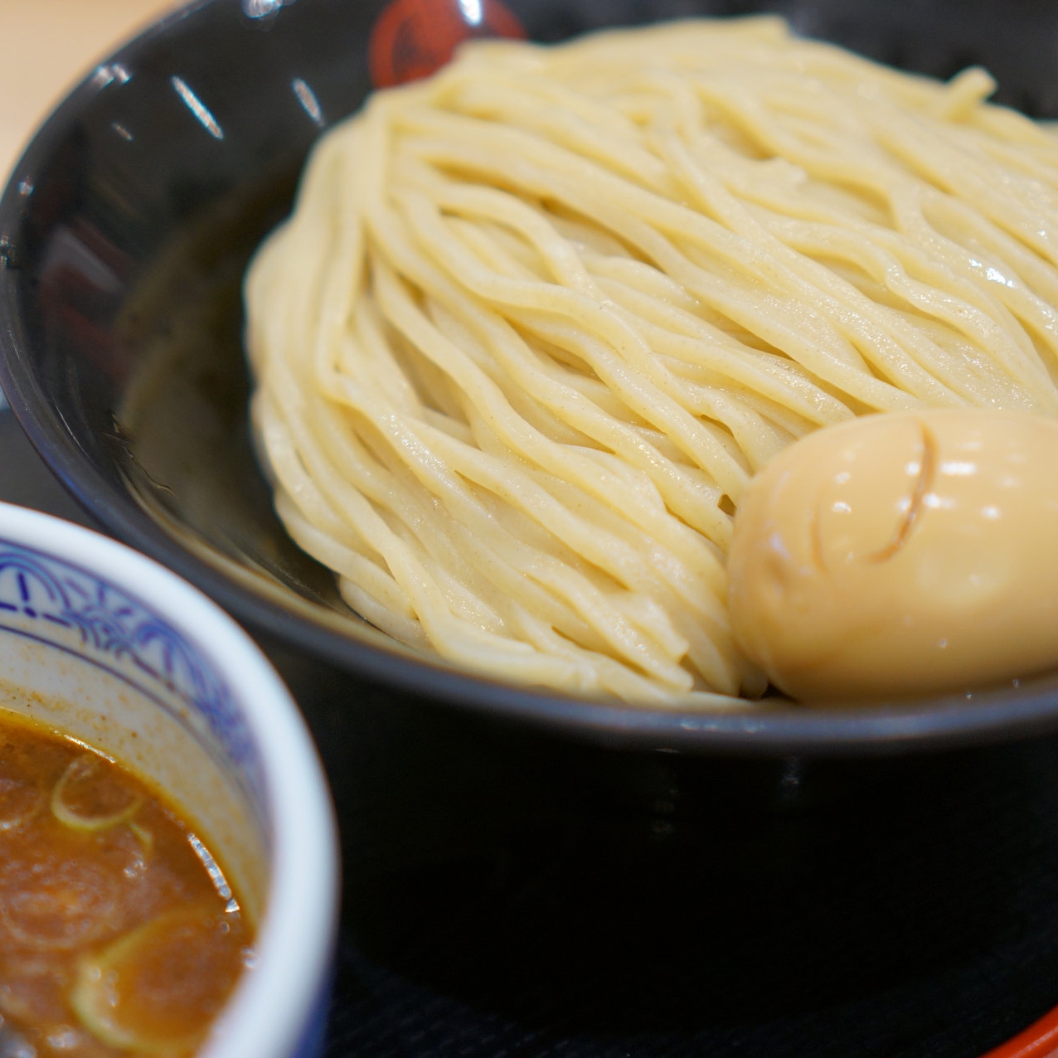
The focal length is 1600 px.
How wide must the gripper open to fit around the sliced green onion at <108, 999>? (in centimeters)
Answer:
1.2 centimeters
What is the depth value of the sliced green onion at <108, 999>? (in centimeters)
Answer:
17.4 centimeters
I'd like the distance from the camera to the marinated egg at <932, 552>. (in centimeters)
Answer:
20.6 centimeters
